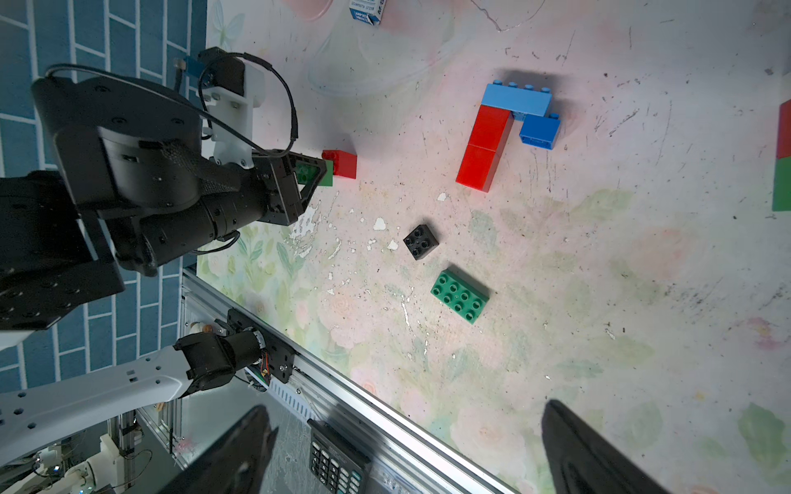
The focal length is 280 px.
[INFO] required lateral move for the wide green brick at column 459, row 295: right
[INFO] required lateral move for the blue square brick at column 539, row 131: right
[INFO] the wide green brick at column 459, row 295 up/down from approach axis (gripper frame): down: 10.3 centimeters
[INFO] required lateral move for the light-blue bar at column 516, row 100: right
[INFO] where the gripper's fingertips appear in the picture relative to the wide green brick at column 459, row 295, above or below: below
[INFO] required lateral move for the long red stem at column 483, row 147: right
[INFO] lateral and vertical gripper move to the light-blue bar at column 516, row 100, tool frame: right: 11.3 centimeters, up: 9.3 centimeters
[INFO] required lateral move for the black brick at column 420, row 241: right
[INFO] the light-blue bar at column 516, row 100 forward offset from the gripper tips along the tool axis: 25.0 centimeters
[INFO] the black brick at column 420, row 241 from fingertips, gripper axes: right: 2.5 centimeters, down: 5.6 centimeters, forward: 26.1 centimeters
